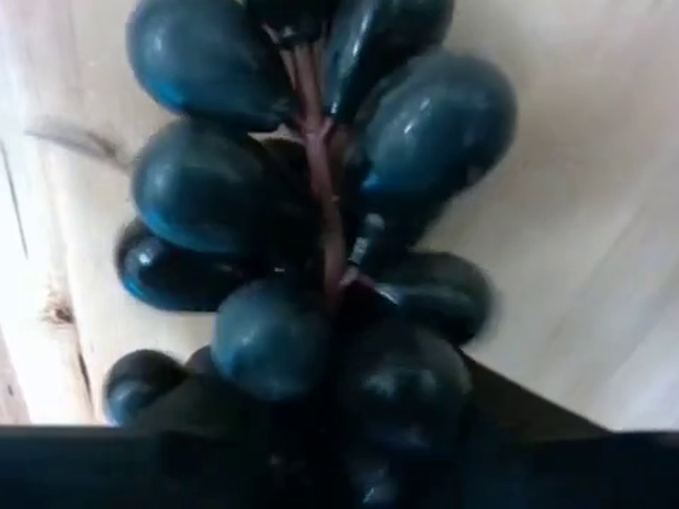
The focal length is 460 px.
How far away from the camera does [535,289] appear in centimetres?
9.8

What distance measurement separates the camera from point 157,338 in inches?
4.24

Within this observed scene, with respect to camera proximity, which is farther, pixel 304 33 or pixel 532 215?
pixel 532 215

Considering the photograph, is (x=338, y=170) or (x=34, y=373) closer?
(x=338, y=170)

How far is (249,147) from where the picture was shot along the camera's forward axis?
61 millimetres

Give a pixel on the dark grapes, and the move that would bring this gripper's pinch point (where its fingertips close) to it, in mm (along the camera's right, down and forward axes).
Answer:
[309, 212], offset (-5, -26, -42)

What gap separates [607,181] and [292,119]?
5.8 centimetres

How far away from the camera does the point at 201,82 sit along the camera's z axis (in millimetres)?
57

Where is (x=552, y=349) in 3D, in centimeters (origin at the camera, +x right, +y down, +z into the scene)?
(4.8, 2.2, 10.8)

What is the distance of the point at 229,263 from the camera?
6.9 centimetres

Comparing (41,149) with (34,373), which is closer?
(41,149)

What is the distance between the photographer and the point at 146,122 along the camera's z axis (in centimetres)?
7.8

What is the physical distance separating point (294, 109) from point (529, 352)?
0.079 m

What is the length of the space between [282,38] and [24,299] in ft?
0.287

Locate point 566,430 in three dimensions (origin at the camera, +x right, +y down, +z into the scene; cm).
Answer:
(2.9, 2.2, 6.0)

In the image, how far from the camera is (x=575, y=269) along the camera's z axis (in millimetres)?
95

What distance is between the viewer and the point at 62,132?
0.078 metres

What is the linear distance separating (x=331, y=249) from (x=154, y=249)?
0.028m
